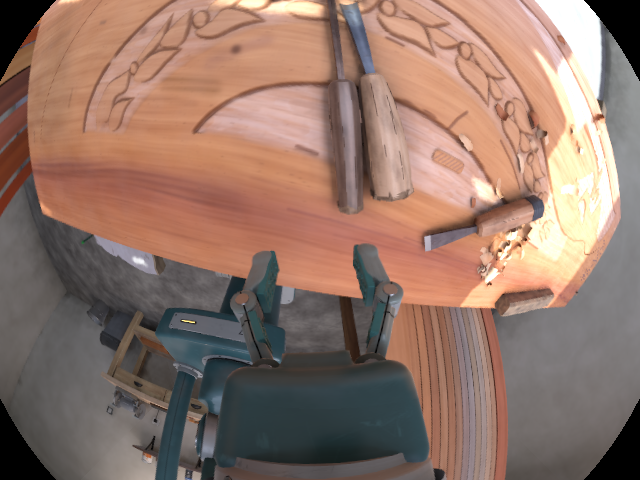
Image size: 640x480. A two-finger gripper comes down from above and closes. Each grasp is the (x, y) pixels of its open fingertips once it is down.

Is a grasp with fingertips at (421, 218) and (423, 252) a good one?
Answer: No

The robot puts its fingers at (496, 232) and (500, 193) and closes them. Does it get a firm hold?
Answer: Yes

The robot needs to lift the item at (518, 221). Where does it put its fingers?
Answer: [[481, 240], [495, 193]]

